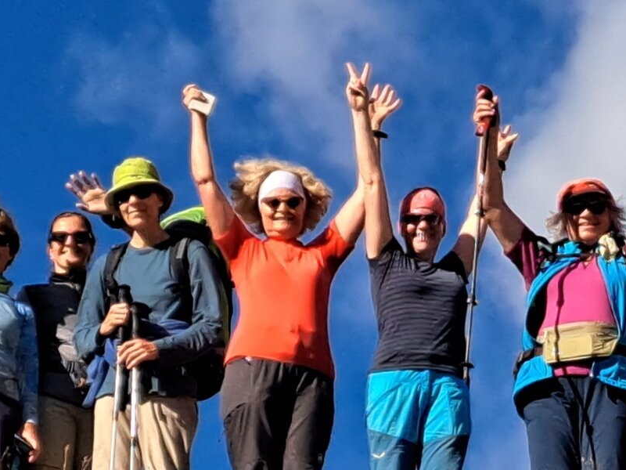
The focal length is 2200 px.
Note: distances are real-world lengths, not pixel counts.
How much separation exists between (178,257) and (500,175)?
5.91ft

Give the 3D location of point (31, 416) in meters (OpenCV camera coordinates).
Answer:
(-1.57, 1.01, 12.27)

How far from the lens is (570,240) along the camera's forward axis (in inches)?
454

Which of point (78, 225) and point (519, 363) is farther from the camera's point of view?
point (78, 225)

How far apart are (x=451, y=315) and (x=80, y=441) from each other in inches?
99.3

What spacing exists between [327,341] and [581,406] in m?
1.35

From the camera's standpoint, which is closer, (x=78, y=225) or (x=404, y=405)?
(x=404, y=405)

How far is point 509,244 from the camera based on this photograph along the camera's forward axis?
38.2 feet

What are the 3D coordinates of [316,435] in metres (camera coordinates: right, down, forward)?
(0.02, 0.99, 10.84)

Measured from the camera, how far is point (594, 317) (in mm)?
10976

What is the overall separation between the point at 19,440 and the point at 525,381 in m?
2.95

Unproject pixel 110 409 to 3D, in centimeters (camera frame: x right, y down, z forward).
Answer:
(-108, 93, 1172)

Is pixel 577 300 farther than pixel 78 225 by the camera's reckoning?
No

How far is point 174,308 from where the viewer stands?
1187cm

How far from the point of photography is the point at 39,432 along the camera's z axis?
12.4 metres

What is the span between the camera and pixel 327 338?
11249 millimetres

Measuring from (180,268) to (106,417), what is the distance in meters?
0.91

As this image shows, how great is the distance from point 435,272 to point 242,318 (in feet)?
3.42

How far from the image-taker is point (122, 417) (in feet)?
38.0

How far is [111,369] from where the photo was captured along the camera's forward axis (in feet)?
38.6

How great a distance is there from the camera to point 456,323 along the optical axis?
11.2m
